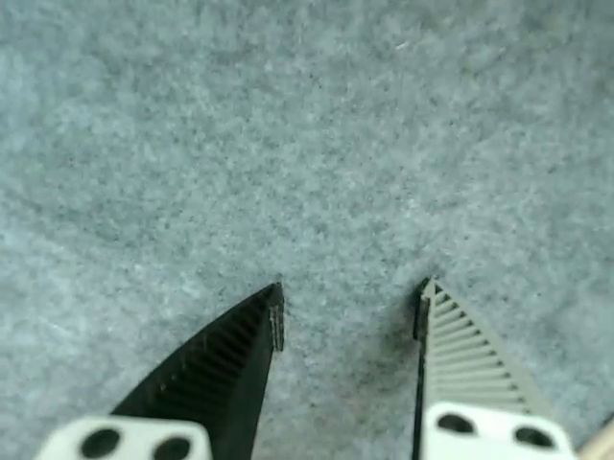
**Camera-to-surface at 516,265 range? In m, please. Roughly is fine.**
0.12

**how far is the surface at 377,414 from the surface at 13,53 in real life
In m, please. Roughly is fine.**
0.13

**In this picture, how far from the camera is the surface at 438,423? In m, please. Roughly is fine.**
0.07

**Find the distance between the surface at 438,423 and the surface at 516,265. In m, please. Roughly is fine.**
0.06

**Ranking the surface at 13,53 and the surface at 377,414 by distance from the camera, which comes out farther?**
surface at 377,414

